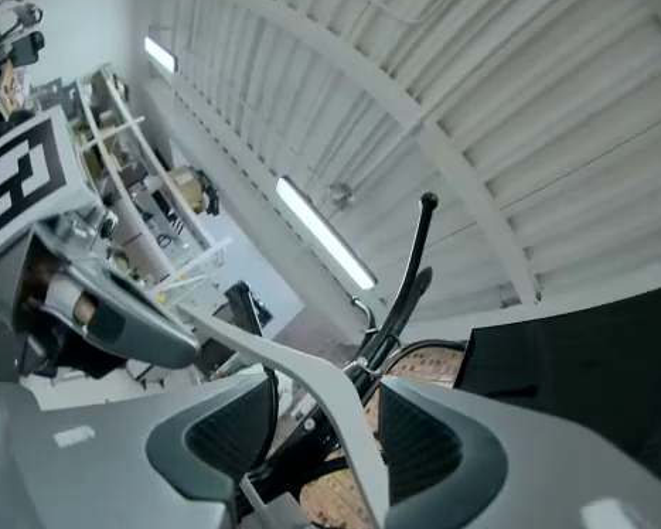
- i need the depth for the point at (187, 123)
Measure in centimeters. Tell me briefly.
- About 243 centimeters.
- Which has more distance from the camera: the point at (289, 248) or the point at (323, 128)? Answer in a sentence.
- The more distant is the point at (289, 248).
- Depth-wise, how much farther is the point at (296, 150) than the point at (450, 242) (centimeters)? Tell me briefly.
- 42 centimeters more distance.
- What's the camera's distance to the point at (289, 98) (centimeters)? Tell me briefly.
- Roughly 155 centimeters from the viewpoint.
